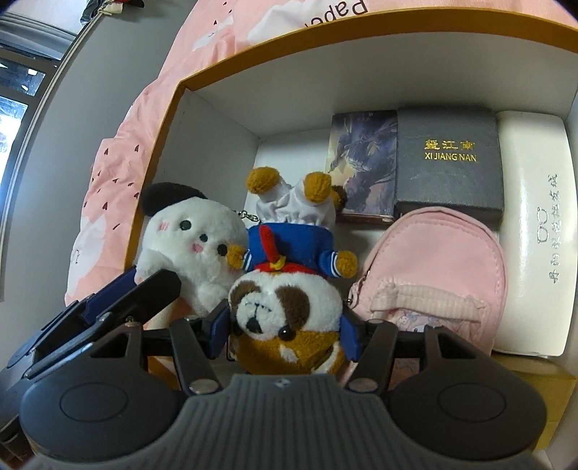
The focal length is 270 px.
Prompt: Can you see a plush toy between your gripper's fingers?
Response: Yes, there is a plush toy between my gripper's fingers.

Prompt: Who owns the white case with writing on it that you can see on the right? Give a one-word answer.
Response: I can't tell who owns it from the photo.

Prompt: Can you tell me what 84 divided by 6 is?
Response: It's 14.

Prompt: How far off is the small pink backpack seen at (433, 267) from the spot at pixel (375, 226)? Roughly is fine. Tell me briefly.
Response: Estimated: 3 inches.

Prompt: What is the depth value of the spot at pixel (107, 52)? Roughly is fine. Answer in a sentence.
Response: The depth is 38 inches.

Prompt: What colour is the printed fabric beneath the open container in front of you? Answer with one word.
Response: Pink

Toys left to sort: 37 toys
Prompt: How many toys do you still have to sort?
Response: I still have 37 toys to sort.

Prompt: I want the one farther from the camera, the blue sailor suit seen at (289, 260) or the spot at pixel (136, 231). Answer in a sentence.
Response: It's the spot at pixel (136, 231).

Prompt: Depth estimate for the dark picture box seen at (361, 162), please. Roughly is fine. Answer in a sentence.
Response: It's about 7 inches away.

